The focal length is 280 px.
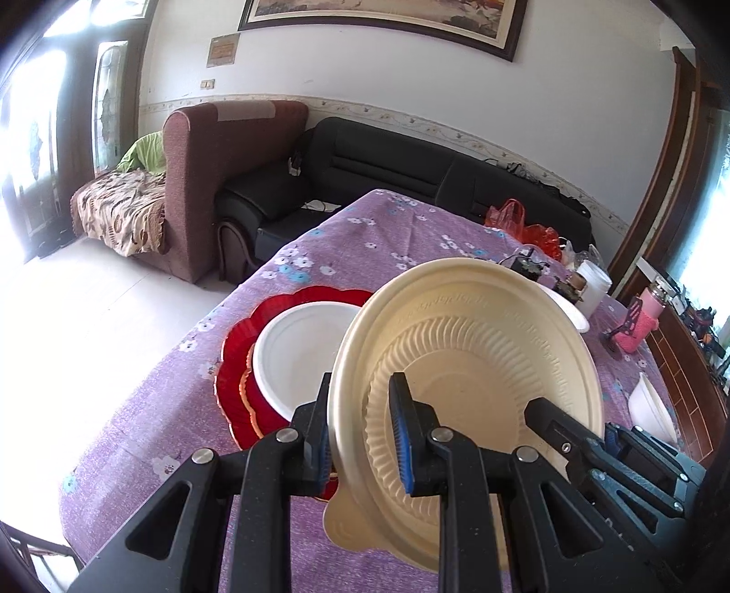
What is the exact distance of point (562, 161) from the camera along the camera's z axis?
126.2 centimetres

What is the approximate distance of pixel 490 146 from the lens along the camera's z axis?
1.377 m

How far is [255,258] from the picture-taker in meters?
1.271

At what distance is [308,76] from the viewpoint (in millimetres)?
1373

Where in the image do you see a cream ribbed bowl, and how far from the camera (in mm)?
(470, 347), 153 mm

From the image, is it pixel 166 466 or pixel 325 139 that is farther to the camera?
pixel 325 139

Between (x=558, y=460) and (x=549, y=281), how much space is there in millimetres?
444

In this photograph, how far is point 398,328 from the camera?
0.428 ft

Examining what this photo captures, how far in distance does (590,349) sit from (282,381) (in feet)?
1.715

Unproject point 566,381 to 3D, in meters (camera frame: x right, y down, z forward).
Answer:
(0.115, 0.042, 0.126)

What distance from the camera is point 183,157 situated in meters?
0.851

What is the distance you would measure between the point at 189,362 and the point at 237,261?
1.242 meters

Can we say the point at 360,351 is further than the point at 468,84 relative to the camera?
No

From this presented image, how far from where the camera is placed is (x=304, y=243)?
1.342 ft

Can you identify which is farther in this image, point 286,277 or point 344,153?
point 344,153

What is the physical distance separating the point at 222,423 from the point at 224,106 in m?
1.295

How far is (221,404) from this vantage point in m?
0.163

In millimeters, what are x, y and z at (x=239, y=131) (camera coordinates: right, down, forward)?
(-586, -827, 1033)

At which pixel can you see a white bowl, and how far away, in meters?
(301, 351), 0.220 meters
